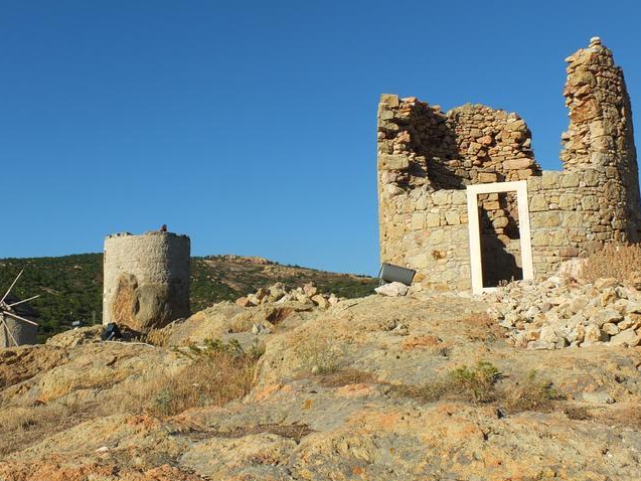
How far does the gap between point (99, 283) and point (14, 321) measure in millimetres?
31841

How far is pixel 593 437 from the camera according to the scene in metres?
5.12

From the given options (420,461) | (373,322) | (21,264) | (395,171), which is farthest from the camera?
(21,264)

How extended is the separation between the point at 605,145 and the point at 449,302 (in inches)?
212

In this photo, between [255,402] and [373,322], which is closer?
[255,402]

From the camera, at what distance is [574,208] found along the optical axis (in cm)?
1241

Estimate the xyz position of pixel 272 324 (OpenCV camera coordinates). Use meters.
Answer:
(-0.86, 1.48, 11.58)

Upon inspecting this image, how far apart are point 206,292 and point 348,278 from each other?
646 inches

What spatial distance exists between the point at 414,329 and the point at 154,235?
861 cm

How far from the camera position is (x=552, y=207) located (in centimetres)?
1238

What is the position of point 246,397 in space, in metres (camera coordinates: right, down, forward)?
(-0.89, 1.88, 7.81)

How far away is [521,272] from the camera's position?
46.2ft

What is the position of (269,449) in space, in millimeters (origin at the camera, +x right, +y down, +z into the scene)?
(-402, 1616, 5088)

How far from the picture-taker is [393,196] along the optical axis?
13622mm

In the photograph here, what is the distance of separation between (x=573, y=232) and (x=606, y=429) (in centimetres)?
753

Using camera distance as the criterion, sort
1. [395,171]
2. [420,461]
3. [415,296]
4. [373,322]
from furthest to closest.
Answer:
1. [395,171]
2. [415,296]
3. [373,322]
4. [420,461]

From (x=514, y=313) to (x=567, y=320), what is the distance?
842 millimetres

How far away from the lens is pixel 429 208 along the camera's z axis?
1300 cm

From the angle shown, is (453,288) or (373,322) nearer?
(373,322)

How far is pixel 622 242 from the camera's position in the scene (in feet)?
41.7

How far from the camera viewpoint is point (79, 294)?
137 ft

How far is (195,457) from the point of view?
519 cm
